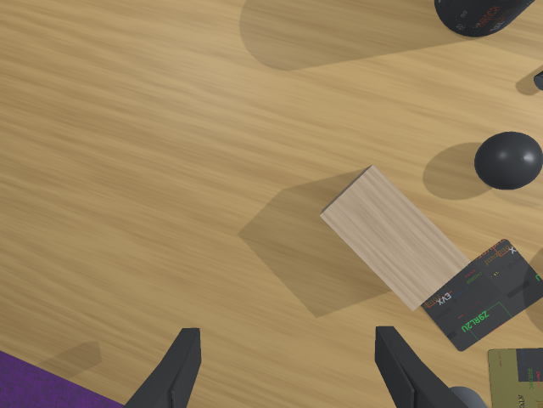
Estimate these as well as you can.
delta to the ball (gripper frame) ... 15.5 centimetres right, 7.3 centimetres up and 10.8 centimetres forward
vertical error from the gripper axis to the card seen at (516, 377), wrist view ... 10.2 centimetres down
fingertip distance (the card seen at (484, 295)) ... 21.7 centimetres
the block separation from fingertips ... 12.8 centimetres
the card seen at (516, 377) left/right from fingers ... 19.0 centimetres right
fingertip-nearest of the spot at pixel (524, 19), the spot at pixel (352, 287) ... the spot at pixel (352, 287)
